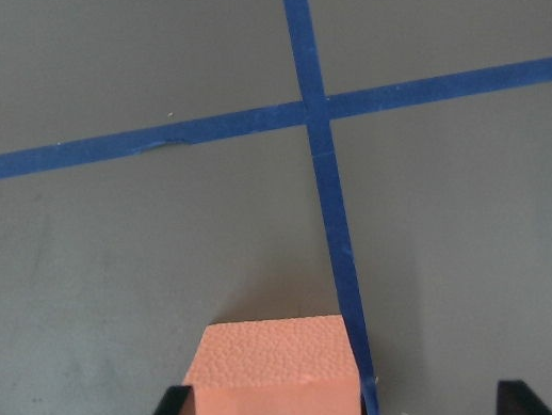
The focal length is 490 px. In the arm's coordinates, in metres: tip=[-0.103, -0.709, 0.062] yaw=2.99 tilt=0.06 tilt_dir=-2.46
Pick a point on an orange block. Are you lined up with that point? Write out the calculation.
Orange block: pixel (274, 382)
Where the gripper would land: (342, 394)
Gap right in the image ≈ -0.022 m
Gap up in the image ≈ 0.005 m
Image right, in the arm's axes = (cos(yaw), sin(yaw)) = (cos(2.99), sin(2.99)) = (-0.989, 0.151)
Image up, in the arm's axes = (-sin(yaw), cos(yaw)) = (-0.151, -0.989)
Move = gap right * image right + gap up * image up = -0.022 * (-0.989, 0.151) + 0.005 * (-0.151, -0.989) = (0.021, -0.008) m
Target = tip + move = (-0.103, -0.709) + (0.021, -0.008) = (-0.082, -0.717) m
Distance to move = sqrt(0.021^2 + (-0.008)^2) = 0.022 m
Lined up (within 0.02 m)? 0.022 >= 0.02, so no
